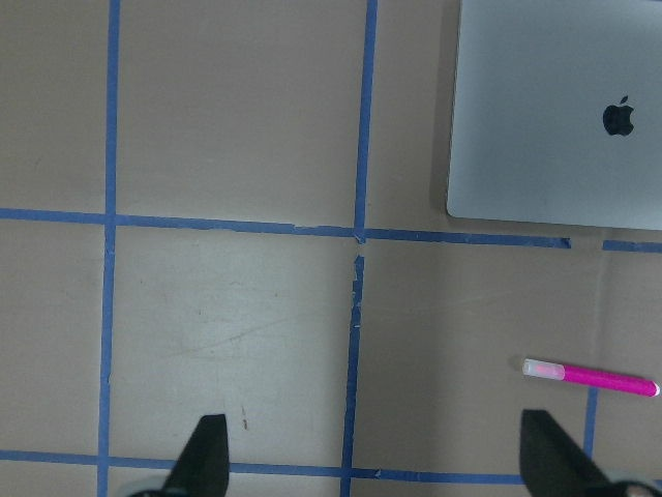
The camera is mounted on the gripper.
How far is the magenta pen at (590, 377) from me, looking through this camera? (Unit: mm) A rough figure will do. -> 463 mm from the camera.
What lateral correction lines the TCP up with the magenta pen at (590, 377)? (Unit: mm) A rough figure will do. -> Estimate: 236 mm right.
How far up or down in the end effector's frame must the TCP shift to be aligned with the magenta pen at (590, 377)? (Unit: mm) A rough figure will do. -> It's 97 mm down in the gripper's frame.
